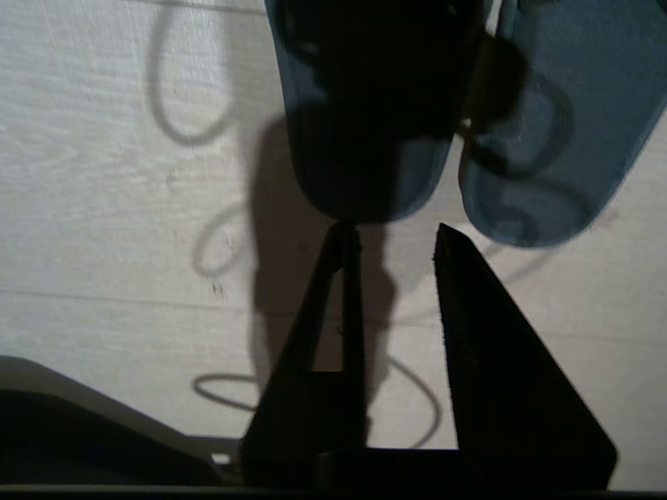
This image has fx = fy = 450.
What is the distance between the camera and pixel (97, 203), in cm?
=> Maybe 26.8 cm.
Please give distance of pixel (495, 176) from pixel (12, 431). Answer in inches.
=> About 18.0 in apart.
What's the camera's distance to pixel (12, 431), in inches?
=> It's 16.3 in away.
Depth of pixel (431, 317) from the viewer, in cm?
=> 31.4 cm.
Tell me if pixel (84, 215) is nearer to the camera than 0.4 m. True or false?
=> true
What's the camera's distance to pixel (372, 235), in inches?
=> Looks like 10.7 in.
